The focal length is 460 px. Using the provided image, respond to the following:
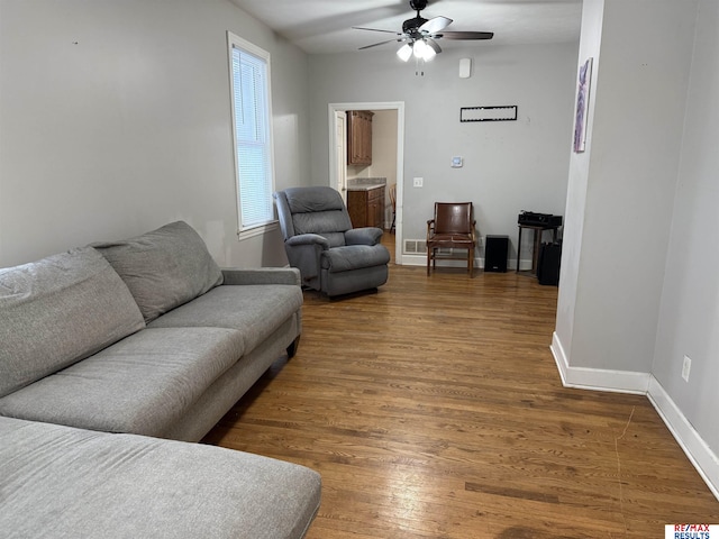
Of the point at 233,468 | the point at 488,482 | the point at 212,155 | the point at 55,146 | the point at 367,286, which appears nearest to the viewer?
the point at 233,468

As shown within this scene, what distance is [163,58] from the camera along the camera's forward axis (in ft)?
10.2

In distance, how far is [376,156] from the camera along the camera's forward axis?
30.1 ft

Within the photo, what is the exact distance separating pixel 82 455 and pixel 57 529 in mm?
297

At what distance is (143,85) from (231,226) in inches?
57.9

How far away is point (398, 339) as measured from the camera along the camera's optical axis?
11.5 feet

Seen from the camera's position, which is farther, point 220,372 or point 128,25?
point 128,25

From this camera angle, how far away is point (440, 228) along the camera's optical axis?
5.76 meters

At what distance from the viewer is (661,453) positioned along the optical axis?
6.94ft

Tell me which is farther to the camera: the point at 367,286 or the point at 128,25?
the point at 367,286

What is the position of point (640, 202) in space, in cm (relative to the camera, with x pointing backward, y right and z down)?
(-248, 150, -36)

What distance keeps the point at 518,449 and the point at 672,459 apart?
659 millimetres

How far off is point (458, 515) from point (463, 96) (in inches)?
194

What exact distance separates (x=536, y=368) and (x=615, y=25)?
199 centimetres

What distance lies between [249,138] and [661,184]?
3.46m

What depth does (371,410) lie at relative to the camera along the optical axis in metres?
2.50

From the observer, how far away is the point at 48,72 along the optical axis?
2.26 metres

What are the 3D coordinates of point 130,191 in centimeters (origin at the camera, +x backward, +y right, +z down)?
(-287, -141, -48)

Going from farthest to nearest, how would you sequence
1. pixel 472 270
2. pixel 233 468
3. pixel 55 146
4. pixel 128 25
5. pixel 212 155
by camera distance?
pixel 472 270 → pixel 212 155 → pixel 128 25 → pixel 55 146 → pixel 233 468

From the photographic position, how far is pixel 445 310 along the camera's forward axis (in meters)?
4.21

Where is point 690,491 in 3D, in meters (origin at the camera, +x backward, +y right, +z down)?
(-1.86, 1.32, 0.89)

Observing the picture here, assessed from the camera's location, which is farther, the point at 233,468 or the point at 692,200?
the point at 692,200

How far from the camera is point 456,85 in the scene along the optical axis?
5551mm
